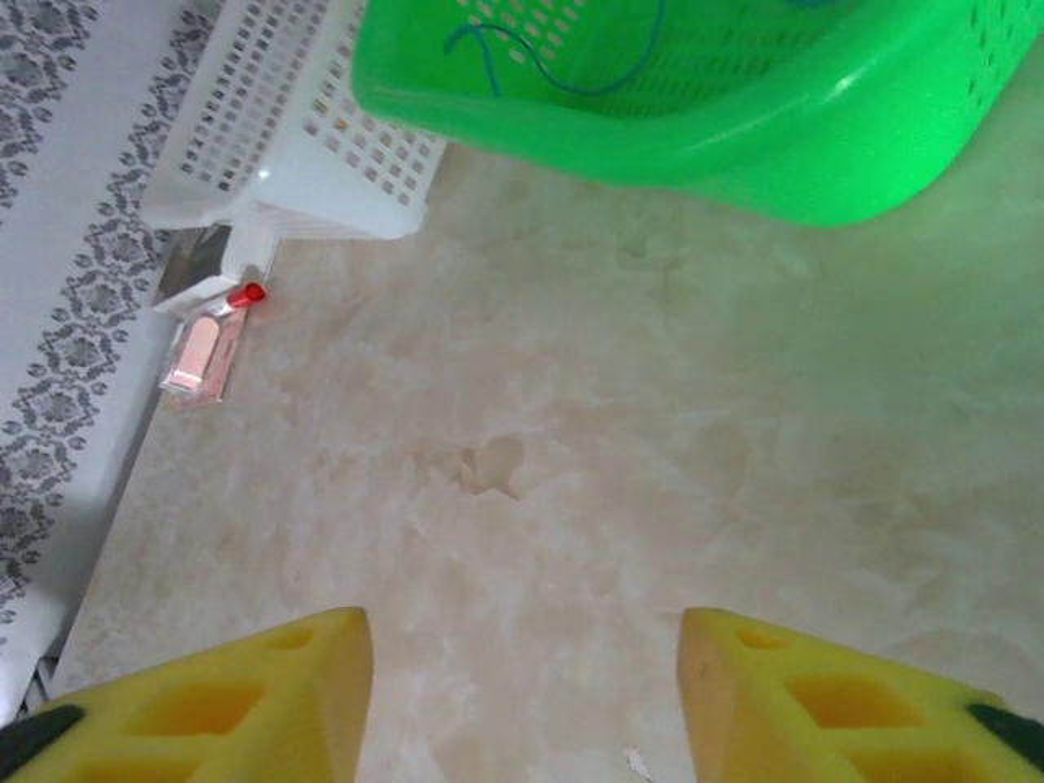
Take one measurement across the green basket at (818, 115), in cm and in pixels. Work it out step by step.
Physical size ≈ 20.0 cm
Edge pixels: (371, 112), (986, 112)
Size in the image = 986 − 371 = 615 px
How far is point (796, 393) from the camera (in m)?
0.196
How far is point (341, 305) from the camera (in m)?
0.428
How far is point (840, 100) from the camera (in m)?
0.111
